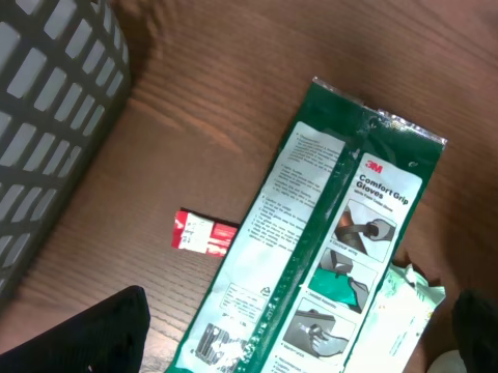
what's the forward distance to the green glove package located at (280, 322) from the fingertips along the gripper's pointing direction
13.3 centimetres

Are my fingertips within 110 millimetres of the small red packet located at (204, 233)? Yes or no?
no

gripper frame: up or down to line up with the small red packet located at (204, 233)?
down

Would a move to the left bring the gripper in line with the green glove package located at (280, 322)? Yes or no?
yes

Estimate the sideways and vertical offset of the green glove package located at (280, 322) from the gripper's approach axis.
left 1.4 centimetres and down 15.5 centimetres

